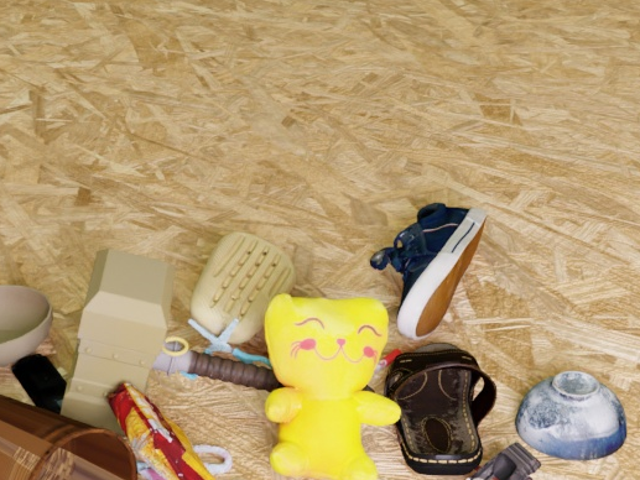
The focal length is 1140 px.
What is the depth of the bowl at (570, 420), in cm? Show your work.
Edge pixels: (515, 418), (626, 418)
Real span across the line of sight ≈ 11.6 cm
Span in pixels = 626 − 515 = 111 px
Depth = focal length × real span / span in pixels = 1140 × 11.6 / 111 = 119.1 cm
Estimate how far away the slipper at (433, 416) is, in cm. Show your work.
Edge pixels: (439, 342), (439, 474)
Real span across the line of sight ≈ 13.9 cm
Span in pixels = 474 − 342 = 132 px
Depth = focal length × real span / span in pixels = 1140 × 13.9 / 132 = 120.0 cm
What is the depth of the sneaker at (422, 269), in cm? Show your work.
Edge pixels: (471, 208), (408, 338)
Real span across the line of sight ≈ 18.2 cm
Span in pixels = √((471 − 408)² + (338 − 208)²) = 144 px
Depth = focal length × real span / span in pixels = 1140 × 18.2 / 144 = 144.1 cm
